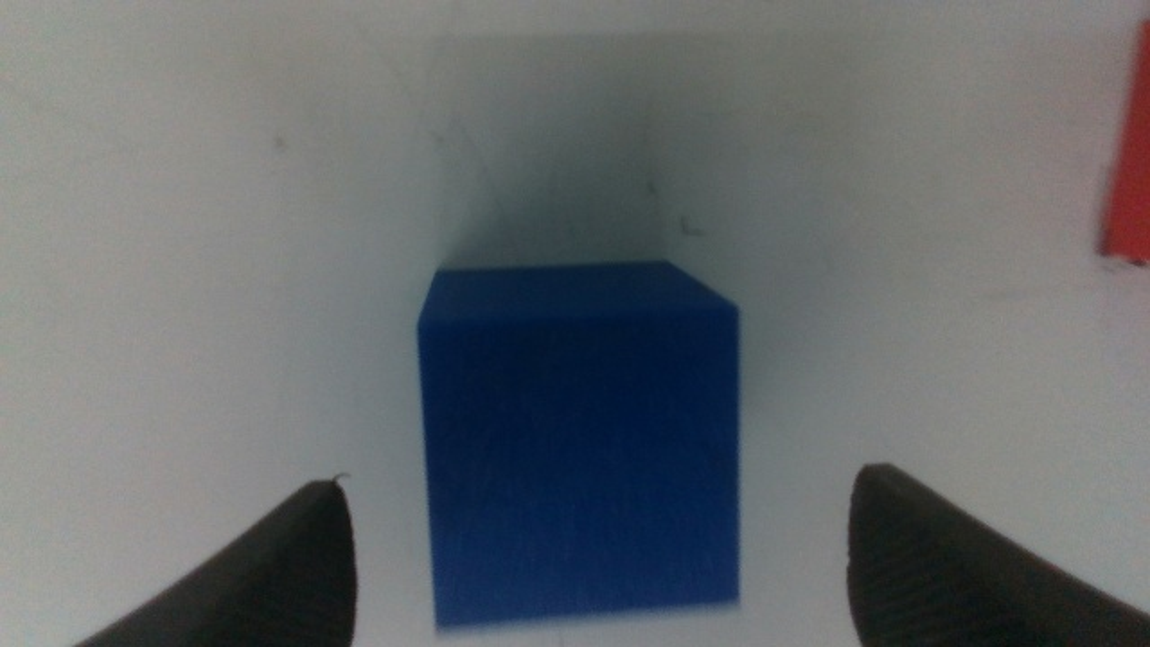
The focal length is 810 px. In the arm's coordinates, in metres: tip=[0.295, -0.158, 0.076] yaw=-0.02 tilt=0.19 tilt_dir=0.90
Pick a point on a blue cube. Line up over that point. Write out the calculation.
Blue cube: pixel (579, 441)
Spot straight below the gripper: (607, 518)
Offset right in the picture ≈ -0.003 m
Offset up in the picture ≈ 0.013 m
Picture right, in the arm's axes = (cos(yaw), sin(yaw)) = (cos(-0.02), sin(-0.02)) = (1.000, -0.020)
Picture up, in the arm's axes = (-sin(yaw), cos(yaw)) = (0.020, 1.000)
Move = offset right × picture right + offset up × picture up = -0.003 × (1.000, -0.020) + 0.013 × (0.020, 1.000) = (-0.003, 0.013) m
Target = tip + move = (0.295, -0.158) + (-0.003, 0.013) = (0.292, -0.145) m
Distance to move = √((-0.003)² + 0.013²) = 0.013 m
Lined up already (within 0.02 m)? 0.013 < 0.02, so yes
